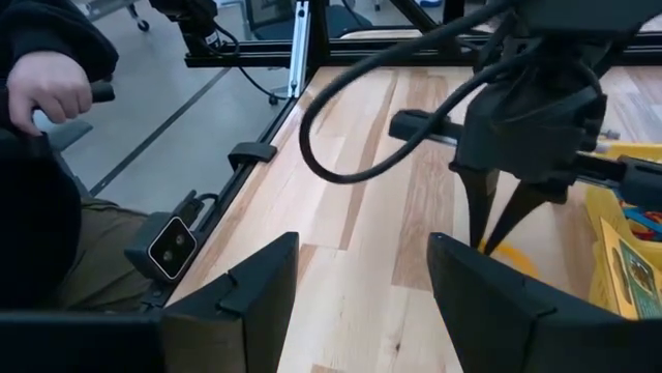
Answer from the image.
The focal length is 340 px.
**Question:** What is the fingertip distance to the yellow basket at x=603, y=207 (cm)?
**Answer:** 25.1 cm.

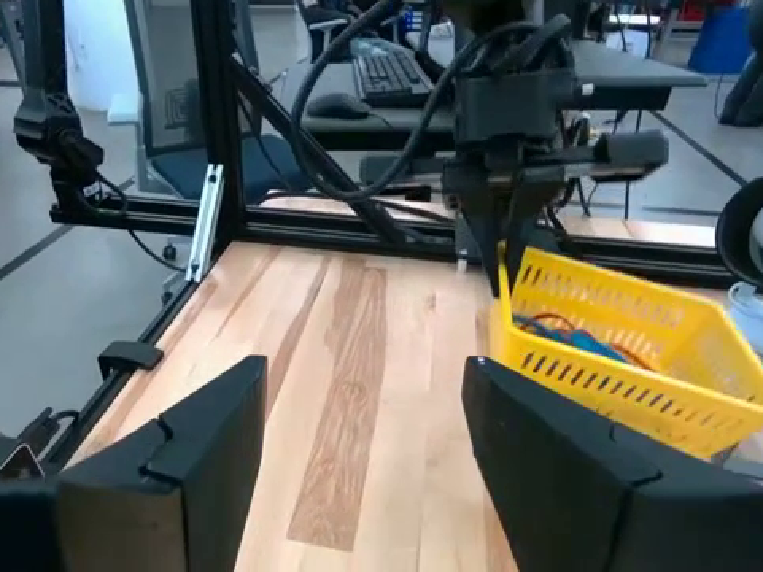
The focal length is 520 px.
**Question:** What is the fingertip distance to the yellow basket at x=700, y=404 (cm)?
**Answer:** 28.2 cm.

